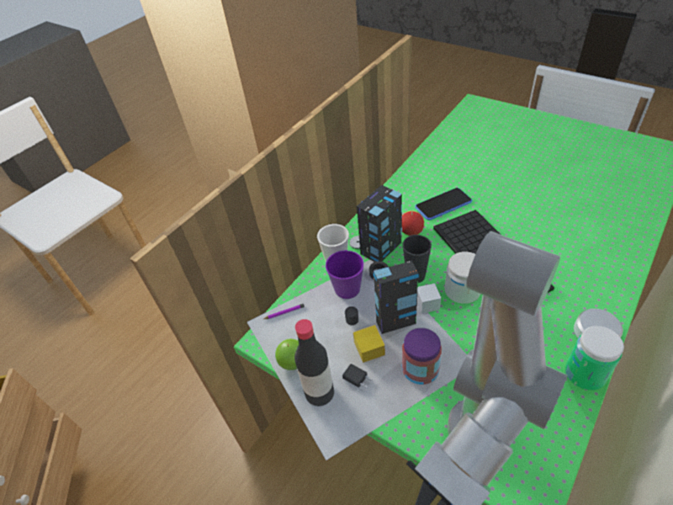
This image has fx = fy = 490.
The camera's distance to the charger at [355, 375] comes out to 0.98 meters.
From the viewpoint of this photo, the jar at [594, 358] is 0.87 meters away.
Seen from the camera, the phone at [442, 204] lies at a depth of 1.33 meters.
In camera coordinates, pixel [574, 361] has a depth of 0.91 meters.
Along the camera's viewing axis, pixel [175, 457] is 1.85 meters out.
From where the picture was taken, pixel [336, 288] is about 1.11 meters away.
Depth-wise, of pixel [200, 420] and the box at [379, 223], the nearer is the box at [379, 223].
